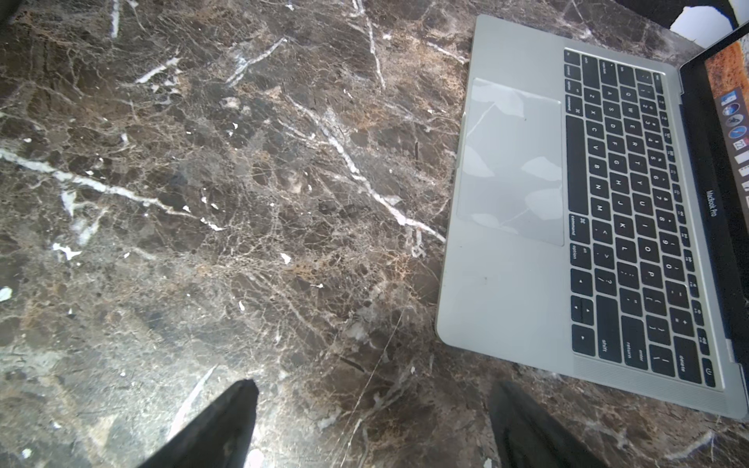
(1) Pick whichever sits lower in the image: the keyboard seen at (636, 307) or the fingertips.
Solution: The fingertips are lower in the image.
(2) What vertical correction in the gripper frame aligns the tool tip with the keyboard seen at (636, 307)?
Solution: It's 3.8 centimetres down in the gripper's frame.
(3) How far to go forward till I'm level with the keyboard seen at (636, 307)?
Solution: 8.9 centimetres in the pointing direction.
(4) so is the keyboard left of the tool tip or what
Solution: No
